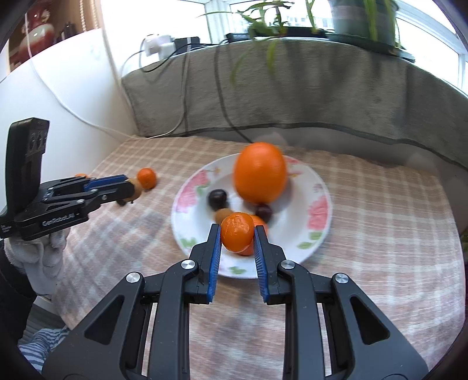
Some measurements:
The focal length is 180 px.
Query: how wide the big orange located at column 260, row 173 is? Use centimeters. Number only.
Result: 6.1
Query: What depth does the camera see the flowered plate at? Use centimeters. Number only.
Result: 18.1
